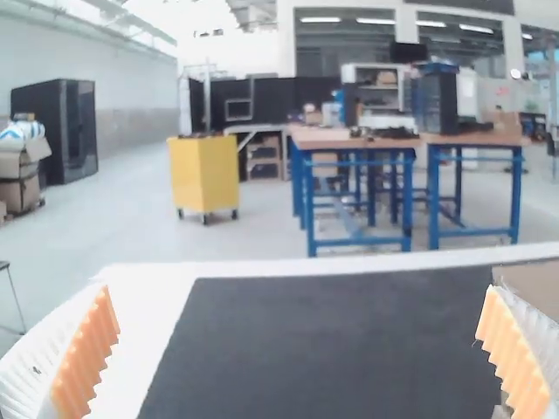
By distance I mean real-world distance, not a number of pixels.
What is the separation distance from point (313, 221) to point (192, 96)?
5.296 metres

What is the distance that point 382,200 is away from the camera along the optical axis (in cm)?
515.0

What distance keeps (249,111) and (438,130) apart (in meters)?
5.333

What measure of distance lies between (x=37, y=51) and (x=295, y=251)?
20.915ft

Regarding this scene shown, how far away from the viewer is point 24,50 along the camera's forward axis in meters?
6.495

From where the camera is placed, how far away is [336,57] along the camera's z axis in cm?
818.3

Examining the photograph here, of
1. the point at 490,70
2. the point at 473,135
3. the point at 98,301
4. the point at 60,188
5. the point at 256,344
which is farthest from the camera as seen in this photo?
the point at 490,70

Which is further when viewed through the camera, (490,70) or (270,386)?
(490,70)

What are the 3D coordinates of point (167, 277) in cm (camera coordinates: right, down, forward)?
(-29.6, 13.0, 102.6)

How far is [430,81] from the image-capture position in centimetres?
316.5

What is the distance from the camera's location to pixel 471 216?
15.088 ft

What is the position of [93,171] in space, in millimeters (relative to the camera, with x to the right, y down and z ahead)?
(-3829, -861, 8132)

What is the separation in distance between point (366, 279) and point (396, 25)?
25.916ft

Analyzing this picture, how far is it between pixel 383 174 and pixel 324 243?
1778 millimetres

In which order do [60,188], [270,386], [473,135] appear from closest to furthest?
1. [270,386]
2. [473,135]
3. [60,188]

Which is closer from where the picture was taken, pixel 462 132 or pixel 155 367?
pixel 155 367

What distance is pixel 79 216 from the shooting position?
549.0 cm

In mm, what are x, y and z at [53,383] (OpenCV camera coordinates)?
(-53, 35, 84)

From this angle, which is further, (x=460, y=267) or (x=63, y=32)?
(x=63, y=32)

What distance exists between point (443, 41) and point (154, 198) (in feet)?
19.033

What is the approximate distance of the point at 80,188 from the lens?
283.90 inches

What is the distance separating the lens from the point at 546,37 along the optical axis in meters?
7.379

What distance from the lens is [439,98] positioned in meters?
3.072
